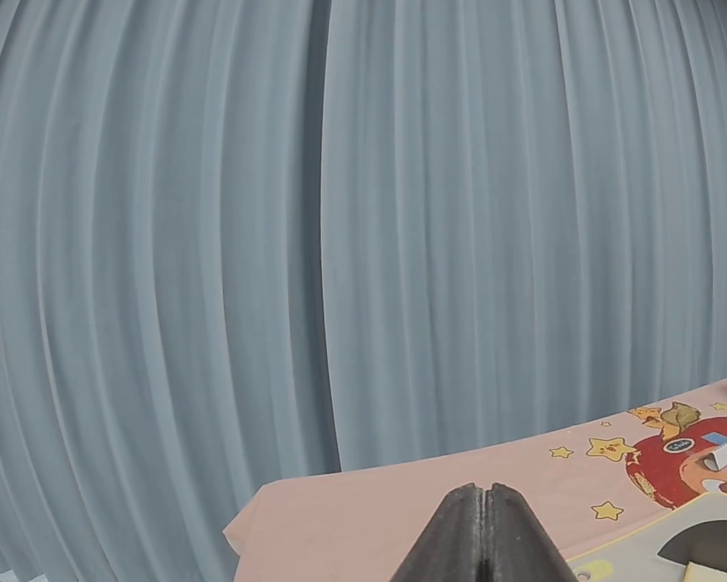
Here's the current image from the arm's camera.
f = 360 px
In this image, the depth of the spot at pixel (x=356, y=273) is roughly 977 millimetres.
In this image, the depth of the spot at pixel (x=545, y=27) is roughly 1002 millimetres.
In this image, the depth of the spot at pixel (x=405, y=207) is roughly 983 millimetres.
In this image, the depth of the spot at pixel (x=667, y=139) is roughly 1035 millimetres.
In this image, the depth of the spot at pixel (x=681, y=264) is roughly 1053 millimetres.
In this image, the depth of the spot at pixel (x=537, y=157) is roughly 1014 millimetres.
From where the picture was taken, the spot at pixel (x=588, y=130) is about 1021 millimetres away.
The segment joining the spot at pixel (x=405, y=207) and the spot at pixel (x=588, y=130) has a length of 722 millimetres.
